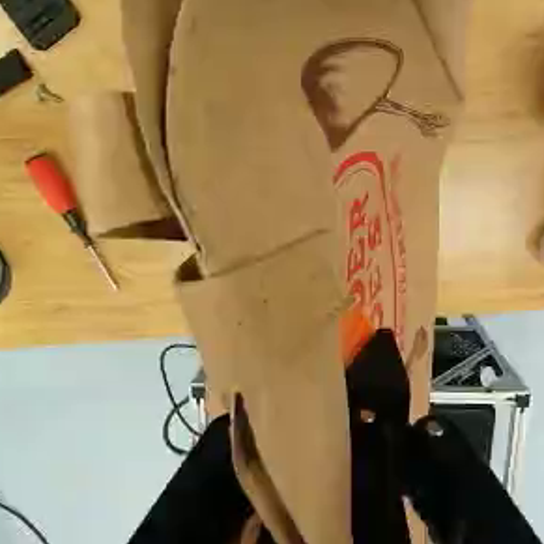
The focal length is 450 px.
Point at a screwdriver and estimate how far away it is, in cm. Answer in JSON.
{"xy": [47, 174], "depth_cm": 47.9}
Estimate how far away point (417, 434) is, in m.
0.126
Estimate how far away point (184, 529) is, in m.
0.098
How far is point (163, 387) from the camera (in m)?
1.354
